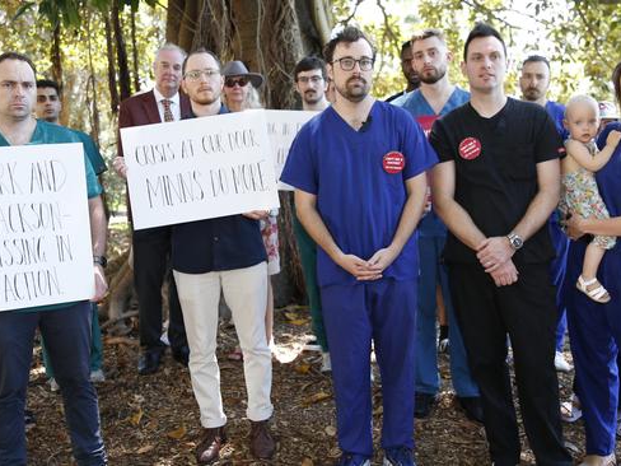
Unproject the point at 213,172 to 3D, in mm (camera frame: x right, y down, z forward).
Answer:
(-519, -323, 3562)

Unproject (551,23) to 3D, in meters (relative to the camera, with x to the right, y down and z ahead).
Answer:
(3.10, -2.69, 8.44)

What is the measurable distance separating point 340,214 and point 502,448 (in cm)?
141

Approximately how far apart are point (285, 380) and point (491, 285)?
6.48ft

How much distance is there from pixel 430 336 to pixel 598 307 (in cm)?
112

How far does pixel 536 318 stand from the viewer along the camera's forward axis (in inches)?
122

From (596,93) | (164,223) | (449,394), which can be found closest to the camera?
(164,223)

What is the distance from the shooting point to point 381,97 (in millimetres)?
10933

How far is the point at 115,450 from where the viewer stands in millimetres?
3813

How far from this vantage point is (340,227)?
3191 mm

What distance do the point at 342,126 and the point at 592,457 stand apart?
6.83ft

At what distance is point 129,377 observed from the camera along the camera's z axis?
4.79 metres

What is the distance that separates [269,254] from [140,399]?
130cm

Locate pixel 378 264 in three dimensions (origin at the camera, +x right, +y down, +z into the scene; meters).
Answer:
(0.32, 0.15, 3.10)

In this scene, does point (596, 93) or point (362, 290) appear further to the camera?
point (596, 93)

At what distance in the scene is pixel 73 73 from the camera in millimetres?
13777

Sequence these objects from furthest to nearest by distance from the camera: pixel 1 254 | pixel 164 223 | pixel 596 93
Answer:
pixel 596 93 → pixel 164 223 → pixel 1 254

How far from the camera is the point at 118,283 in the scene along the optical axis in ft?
20.3

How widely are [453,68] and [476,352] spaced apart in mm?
9585

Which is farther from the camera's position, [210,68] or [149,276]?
[149,276]

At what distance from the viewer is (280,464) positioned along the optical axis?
354cm

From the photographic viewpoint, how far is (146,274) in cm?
466
